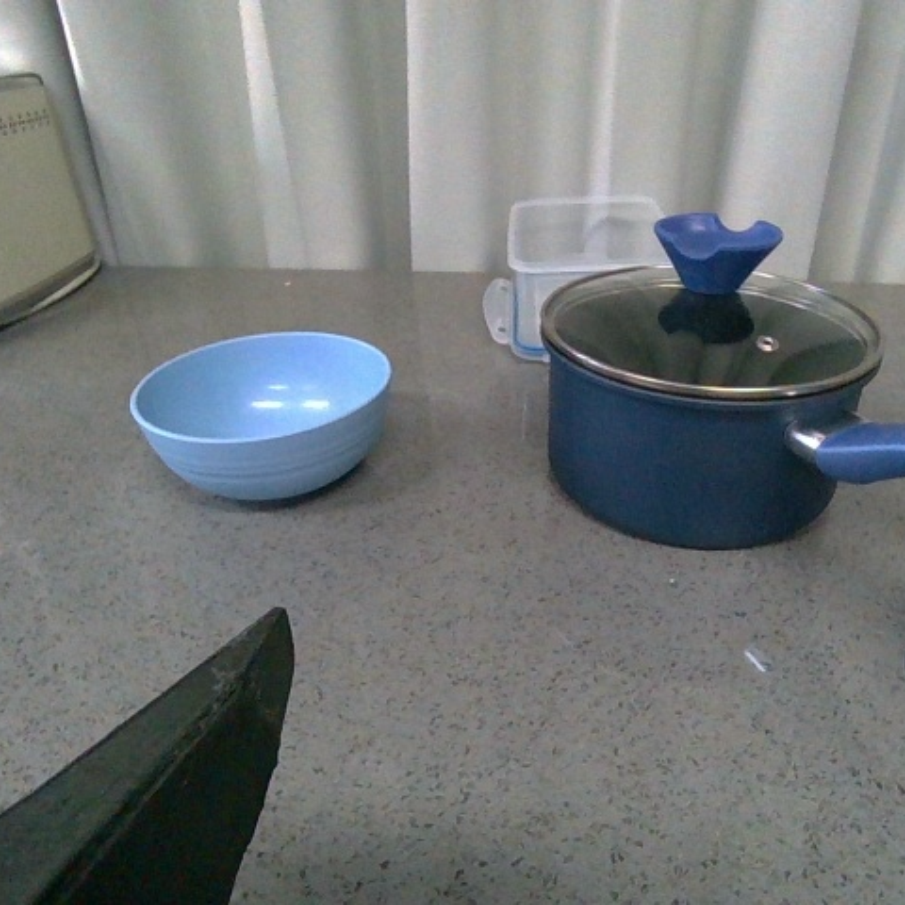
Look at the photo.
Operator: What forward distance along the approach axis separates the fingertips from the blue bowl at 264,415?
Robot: Along the gripper's pointing direction, the blue bowl at 264,415 lies ahead of the fingertips by 33.1 cm.
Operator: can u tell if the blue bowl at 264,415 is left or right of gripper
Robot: Relative to the gripper, the blue bowl at 264,415 is on the left.
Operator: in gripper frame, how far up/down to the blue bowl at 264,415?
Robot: The up/down offset of the blue bowl at 264,415 from the tool axis, in the tool frame, is 13.4 cm down.
